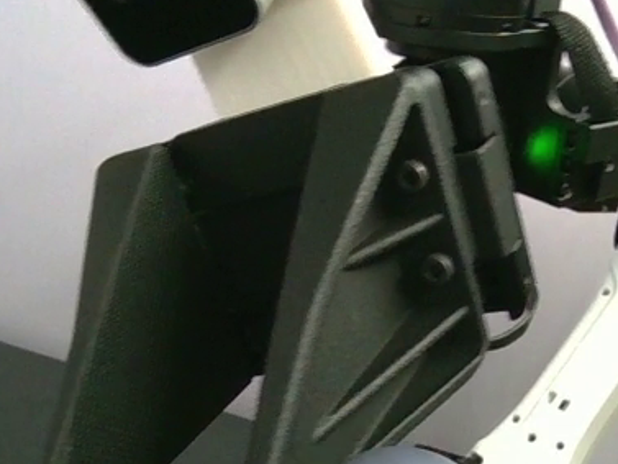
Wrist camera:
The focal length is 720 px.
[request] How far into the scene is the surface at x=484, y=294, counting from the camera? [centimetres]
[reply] Close to 17.0 centimetres.
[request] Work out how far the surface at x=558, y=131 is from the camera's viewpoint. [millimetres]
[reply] About 260 millimetres.
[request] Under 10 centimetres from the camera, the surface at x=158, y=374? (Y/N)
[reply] N.
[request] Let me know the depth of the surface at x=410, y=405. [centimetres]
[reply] 14.6 centimetres.
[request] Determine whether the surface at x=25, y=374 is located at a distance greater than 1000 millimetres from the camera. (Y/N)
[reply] N.
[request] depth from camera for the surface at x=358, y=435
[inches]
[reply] The surface at x=358, y=435 sits about 5.2 inches away.
